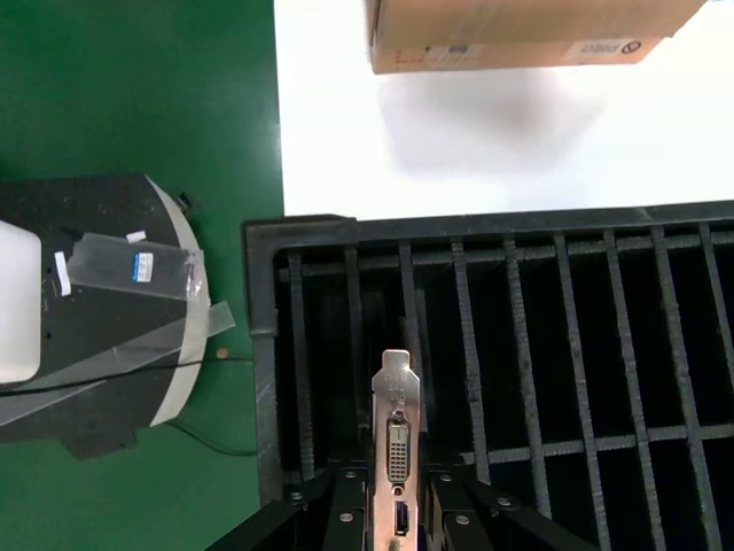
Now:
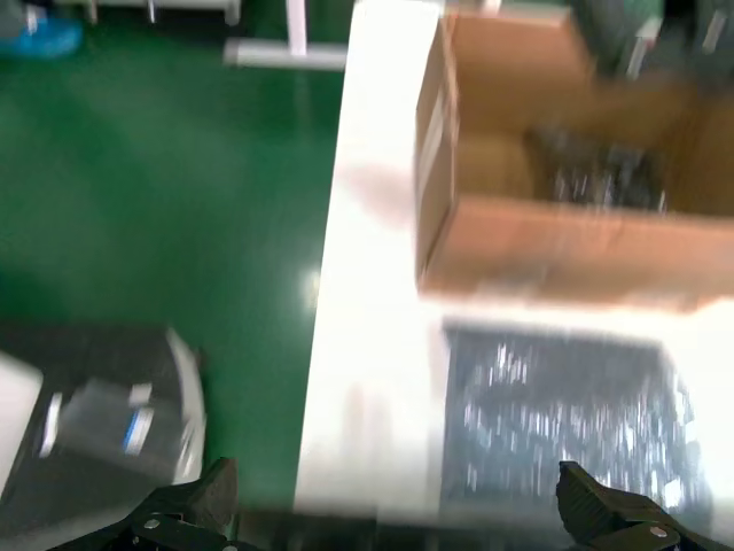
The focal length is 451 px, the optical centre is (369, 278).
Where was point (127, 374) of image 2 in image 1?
[119, 222]
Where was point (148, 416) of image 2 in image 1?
[149, 255]
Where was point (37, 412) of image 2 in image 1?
[45, 271]
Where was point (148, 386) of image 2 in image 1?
[141, 234]
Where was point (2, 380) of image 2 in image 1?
[2, 236]
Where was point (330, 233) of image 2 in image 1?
[279, 23]
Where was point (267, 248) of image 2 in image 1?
[226, 85]
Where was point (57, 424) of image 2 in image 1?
[68, 272]
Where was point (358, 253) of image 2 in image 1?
[310, 40]
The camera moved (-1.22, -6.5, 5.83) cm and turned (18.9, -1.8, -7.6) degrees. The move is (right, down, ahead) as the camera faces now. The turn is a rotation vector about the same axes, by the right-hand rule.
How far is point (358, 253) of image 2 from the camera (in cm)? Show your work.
In image 1: (310, 40)
Lens distortion: small
Without the rotation = (310, 40) rotated by (-18.9, 1.8, 7.6) degrees = (349, 203)
Disparity in y = 203 - 253 = -50 px
Pixels from centre = 203 - 278 = -75 px
Depth = (focal length * move down - pixels from centre * move ahead) / disparity = (451 * (-6.5) - (-75) * 5.83) / (-50) = (-2931.5 - (-437.25)) / (-50) = -2494.25 / (-50) = 49.9 cm
